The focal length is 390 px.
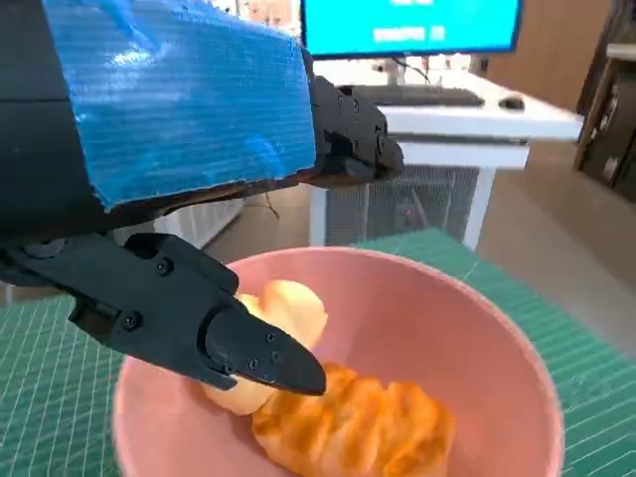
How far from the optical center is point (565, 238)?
78.18 inches

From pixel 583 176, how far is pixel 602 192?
0.287m

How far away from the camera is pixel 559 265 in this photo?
5.824 ft

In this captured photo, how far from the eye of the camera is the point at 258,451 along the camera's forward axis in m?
0.199

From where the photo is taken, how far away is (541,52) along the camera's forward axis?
3082 millimetres

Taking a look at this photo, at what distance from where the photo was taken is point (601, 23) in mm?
2681

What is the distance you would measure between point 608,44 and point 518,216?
1.540 metres

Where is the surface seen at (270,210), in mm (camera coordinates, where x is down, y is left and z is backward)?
(-160, 238, -2025)

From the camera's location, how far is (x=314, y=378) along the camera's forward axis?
0.139 meters

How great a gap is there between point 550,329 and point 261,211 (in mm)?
1753

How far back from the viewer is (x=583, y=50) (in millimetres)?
2801

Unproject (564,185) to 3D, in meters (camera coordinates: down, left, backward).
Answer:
(-0.381, -1.694, -2.638)

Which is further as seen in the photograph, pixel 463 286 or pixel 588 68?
pixel 588 68

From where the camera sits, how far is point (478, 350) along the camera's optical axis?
21.5 centimetres

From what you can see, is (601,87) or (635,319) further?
(601,87)

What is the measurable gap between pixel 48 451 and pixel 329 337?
0.609 feet

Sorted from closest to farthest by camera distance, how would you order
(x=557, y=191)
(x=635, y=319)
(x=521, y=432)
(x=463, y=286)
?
(x=521, y=432) → (x=463, y=286) → (x=635, y=319) → (x=557, y=191)

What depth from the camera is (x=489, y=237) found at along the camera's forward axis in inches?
78.57

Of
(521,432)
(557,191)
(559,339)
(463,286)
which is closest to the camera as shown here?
(521,432)

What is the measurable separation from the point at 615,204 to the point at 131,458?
2.971 m

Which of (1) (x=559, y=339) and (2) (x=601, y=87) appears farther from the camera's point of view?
(2) (x=601, y=87)

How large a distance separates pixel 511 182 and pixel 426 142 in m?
1.987

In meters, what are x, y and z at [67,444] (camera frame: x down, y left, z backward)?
(0.124, 0.152, -0.235)
